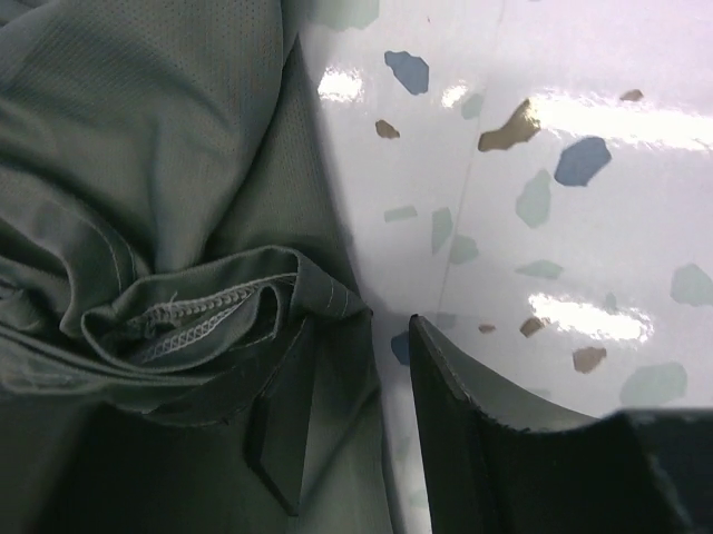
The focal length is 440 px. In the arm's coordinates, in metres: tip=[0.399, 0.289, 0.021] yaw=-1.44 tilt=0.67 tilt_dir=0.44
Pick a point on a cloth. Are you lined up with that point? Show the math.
Cloth: at (169, 228)
Where the gripper would land if lowered straight down: (361, 326)
Offset right in the image ≈ -0.061 m
Offset up in the image ≈ 0.033 m
Image right, in the arm's axes = (cos(yaw), sin(yaw)) = (cos(-1.44), sin(-1.44)) = (0.130, -0.991)
Image up, in the arm's axes = (-sin(yaw), cos(yaw)) = (0.991, 0.130)
Move = offset right × image right + offset up × image up = -0.061 × (0.130, -0.991) + 0.033 × (0.991, 0.130) = (0.025, 0.065) m
Target = tip + move = (0.399, 0.289) + (0.025, 0.065) = (0.424, 0.354) m
Length of the move = √(0.025² + 0.065²) = 0.070 m
Lined up (within 0.02 m)? 0.070 ≥ 0.02, so no
